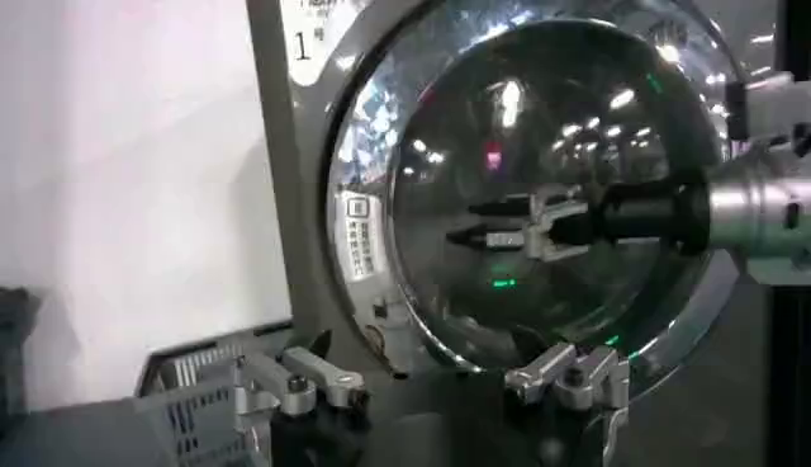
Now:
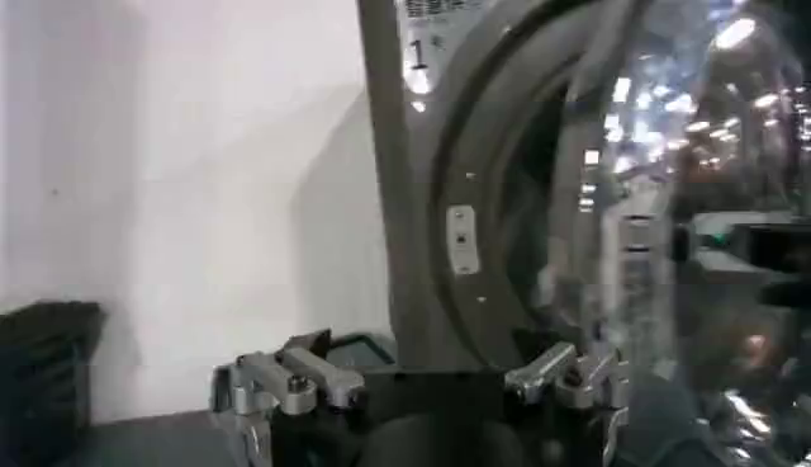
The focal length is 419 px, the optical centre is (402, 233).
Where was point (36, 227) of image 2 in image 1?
out of view
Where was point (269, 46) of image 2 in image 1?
[205, 27]
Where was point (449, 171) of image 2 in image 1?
[335, 165]
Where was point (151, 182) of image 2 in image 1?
[83, 165]
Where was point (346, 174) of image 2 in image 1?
hidden
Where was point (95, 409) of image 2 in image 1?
[30, 397]
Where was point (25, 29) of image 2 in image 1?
out of view
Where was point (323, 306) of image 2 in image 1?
[264, 292]
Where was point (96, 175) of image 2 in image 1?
[23, 157]
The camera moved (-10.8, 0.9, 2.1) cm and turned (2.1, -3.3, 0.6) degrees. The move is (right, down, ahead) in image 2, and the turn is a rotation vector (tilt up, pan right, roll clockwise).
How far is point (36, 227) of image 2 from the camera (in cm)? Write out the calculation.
In image 1: out of view, so can't triangulate
Depth by eye ≈ 129.3 cm
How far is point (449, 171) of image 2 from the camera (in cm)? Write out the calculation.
In image 1: (335, 165)
Lens distortion: small
Corrected for the turn = (335, 165) rotated by (-2.1, 3.3, -0.6) degrees = (359, 182)
Shift in x = 359 - 449 = -90 px
Pixels from centre = 359 - 402 = -43 px
Depth = (focal length × move right - pixels from centre × move ahead) / shift = (419 × (-10.8) - (-43) × 2.1) / (-90) = (-4525.2 - (-90.3)) / (-90) = -4434.9 / (-90) = 49.3 cm
